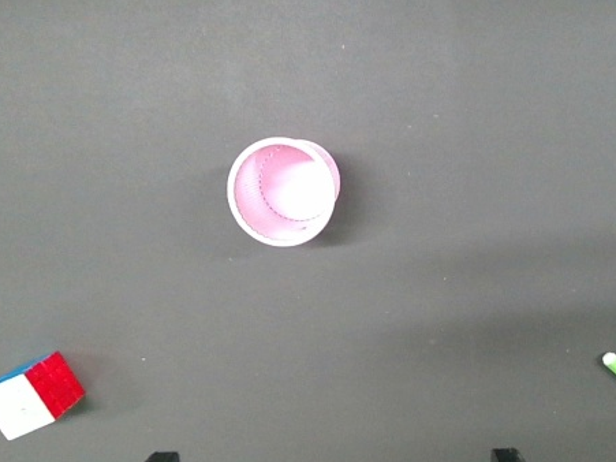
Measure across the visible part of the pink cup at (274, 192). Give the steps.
Real span ~ 9.4 cm
Opposite edges: (227, 192), (339, 192)
Apparent span = 339 - 227 = 112 px
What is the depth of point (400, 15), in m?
0.489
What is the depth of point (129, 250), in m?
0.557
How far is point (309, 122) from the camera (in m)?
0.518
